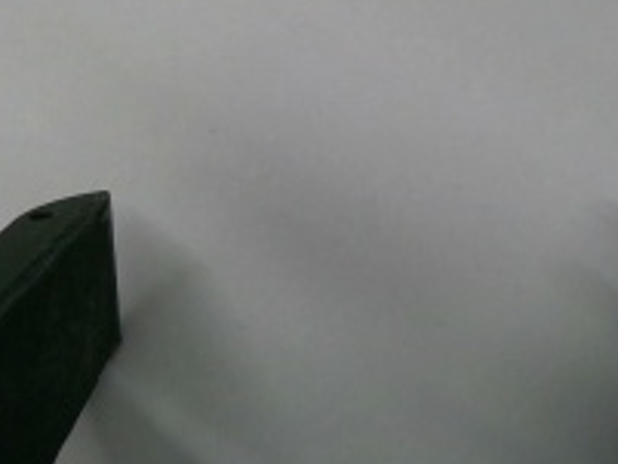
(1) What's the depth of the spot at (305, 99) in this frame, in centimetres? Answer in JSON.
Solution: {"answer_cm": 12.1}
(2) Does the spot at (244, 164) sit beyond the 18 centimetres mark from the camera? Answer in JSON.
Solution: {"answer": false}
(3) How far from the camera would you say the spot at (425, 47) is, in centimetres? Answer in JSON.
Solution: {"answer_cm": 12.5}
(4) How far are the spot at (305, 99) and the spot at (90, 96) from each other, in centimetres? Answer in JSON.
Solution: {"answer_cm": 4.0}
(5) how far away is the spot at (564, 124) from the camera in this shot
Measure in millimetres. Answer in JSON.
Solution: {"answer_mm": 118}
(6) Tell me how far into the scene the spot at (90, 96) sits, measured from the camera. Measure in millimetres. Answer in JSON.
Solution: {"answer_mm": 122}
